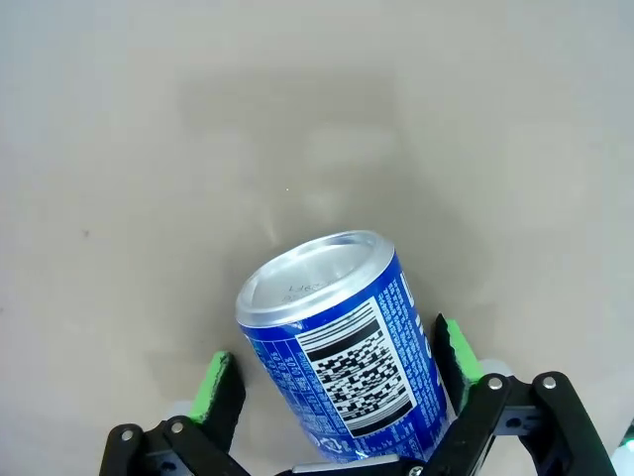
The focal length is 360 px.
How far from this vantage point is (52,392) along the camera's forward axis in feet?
0.468

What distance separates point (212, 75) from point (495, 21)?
109 millimetres

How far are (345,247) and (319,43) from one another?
0.070 meters

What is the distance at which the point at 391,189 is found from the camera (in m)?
0.124

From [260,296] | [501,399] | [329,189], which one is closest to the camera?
[501,399]

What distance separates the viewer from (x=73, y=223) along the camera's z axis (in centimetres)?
12.1

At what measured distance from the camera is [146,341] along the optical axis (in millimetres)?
135

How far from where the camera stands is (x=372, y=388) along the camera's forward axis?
0.294 feet

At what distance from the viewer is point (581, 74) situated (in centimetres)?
11.3

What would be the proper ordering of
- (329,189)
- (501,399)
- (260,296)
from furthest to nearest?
(329,189)
(260,296)
(501,399)

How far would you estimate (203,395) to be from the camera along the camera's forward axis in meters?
0.103

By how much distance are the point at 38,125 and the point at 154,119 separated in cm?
5.7

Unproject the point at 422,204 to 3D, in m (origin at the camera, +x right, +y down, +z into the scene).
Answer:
(0.038, -0.014, 0.126)

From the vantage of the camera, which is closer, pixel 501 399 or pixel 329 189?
pixel 501 399

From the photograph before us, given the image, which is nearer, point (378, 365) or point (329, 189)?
point (378, 365)

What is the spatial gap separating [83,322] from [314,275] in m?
0.109

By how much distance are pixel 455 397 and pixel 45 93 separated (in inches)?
7.56

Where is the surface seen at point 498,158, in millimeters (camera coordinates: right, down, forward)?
(69, -33, 122)

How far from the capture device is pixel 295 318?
85mm

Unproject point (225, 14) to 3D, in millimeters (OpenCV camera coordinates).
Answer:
(-32, -80, 105)

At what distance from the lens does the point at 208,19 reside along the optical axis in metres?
0.105

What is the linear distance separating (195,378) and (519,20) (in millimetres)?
202
